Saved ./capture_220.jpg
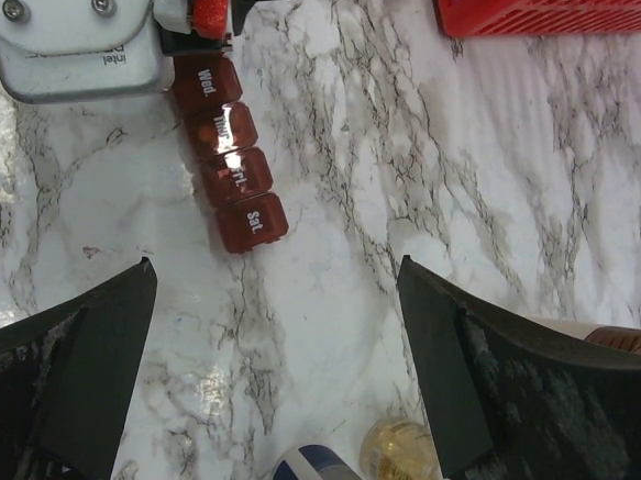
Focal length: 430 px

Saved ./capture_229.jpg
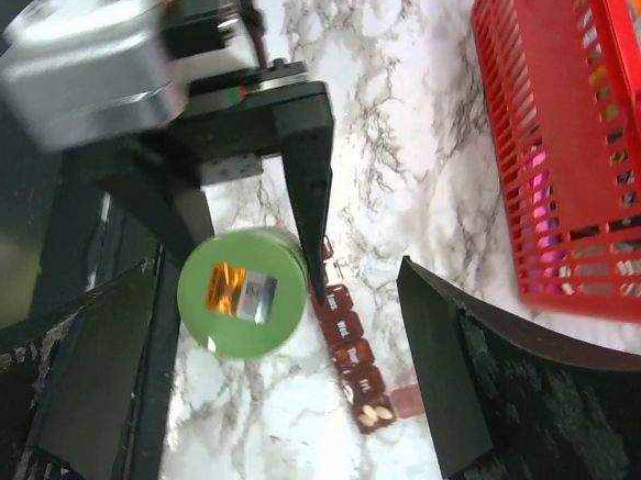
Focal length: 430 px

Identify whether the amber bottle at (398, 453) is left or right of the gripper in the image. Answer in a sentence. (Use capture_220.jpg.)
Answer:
Pretty sure it's right.
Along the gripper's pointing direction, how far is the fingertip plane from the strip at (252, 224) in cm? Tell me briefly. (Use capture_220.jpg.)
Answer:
7.9 cm or so.
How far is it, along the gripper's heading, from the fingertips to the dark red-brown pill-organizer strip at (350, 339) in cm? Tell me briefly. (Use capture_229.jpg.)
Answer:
10.3 cm or so.
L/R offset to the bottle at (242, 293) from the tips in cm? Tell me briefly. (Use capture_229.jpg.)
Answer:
Approximately 1.3 cm to the left.
